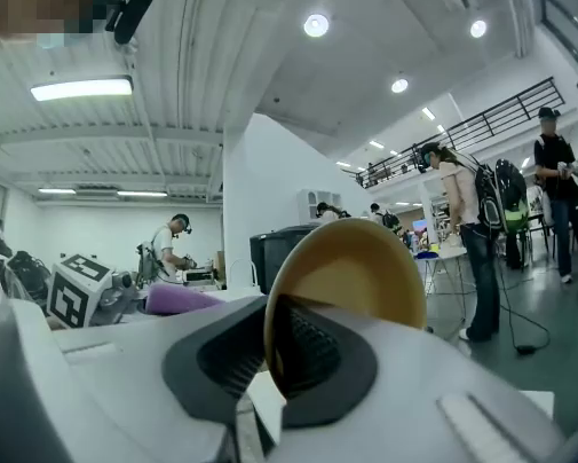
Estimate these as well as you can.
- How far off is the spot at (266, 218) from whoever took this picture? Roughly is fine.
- It's 9 ft away.
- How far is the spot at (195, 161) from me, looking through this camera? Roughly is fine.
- Maybe 10 ft.
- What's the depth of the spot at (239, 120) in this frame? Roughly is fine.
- 6 ft.
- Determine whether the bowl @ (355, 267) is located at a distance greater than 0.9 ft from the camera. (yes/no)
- no
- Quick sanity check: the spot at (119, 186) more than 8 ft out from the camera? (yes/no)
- yes
